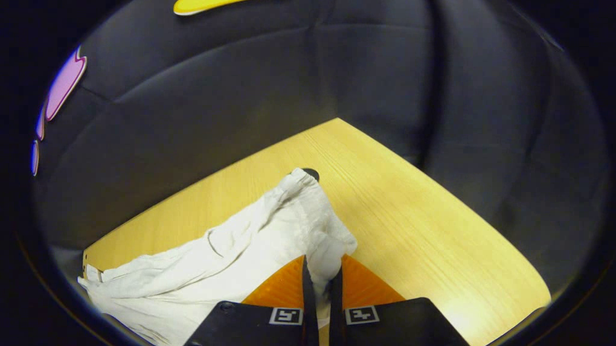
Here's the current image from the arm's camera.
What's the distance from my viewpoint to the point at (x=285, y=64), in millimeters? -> ~251 mm
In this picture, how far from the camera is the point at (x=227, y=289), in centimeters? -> ~14.3 cm
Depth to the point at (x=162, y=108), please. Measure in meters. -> ~0.213 m
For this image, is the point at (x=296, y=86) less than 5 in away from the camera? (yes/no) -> No
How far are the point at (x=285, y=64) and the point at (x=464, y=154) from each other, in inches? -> ~15.9 in
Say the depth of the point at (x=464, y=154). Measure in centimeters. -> ~31.3 cm
